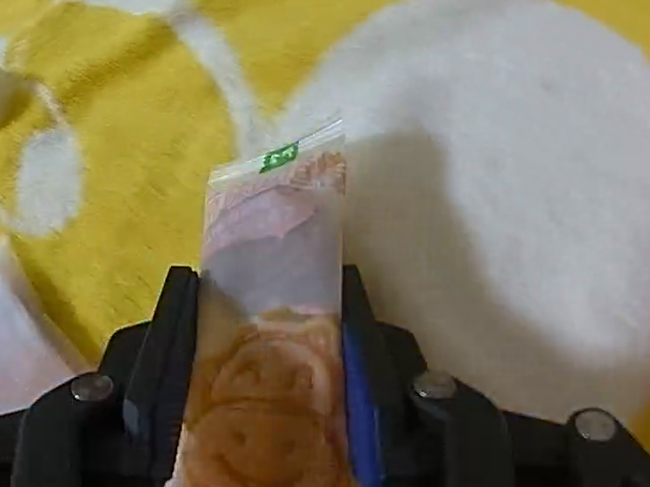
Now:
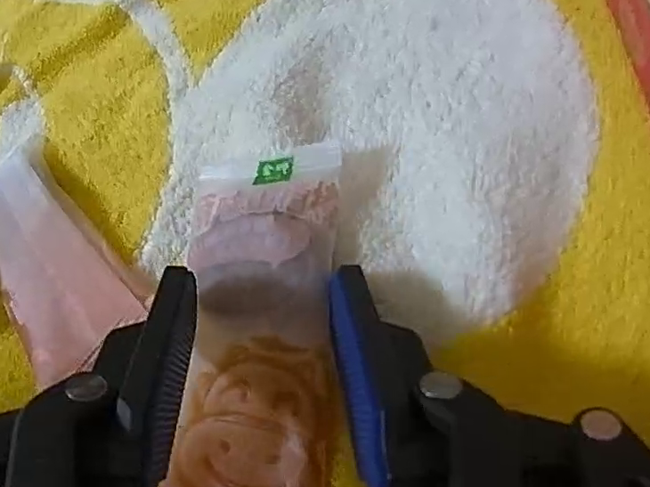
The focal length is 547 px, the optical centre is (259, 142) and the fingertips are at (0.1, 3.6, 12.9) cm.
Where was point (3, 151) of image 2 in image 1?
[27, 194]
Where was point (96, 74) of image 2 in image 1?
[143, 105]
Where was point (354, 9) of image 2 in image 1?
[448, 52]
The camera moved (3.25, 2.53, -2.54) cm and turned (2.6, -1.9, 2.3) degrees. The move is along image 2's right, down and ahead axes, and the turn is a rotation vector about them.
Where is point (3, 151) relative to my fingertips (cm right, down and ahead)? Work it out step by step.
Match in image 1: (27, 194)
Lens distortion: large, but it has little effect on this depth
Without the rotation = (27, 194) rotated by (-2.6, 1.9, -2.3) degrees = (50, 227)
Parallax in y = 227 - 151 = 76 px
Pixels from centre = 227 - 142 = 85 px
Depth = (focal length * move down - pixels from centre * move ahead) / parallax = (547 * 2.53 - 85 * (-2.54)) / 76 = (1383.91 - (-215.9)) / 76 = 1599.81 / 76 = 21.1 cm
Right of the camera ~ -10.7 cm
Down from the camera ~ 0.4 cm
Offset = (right, down, depth) - fingertips = (-10.7, 0.4, 21.1) - (0.1, 3.6, 12.9) = (-10.8, -3.2, 8.2) cm
If I closed now, would that point be between the fingertips? no
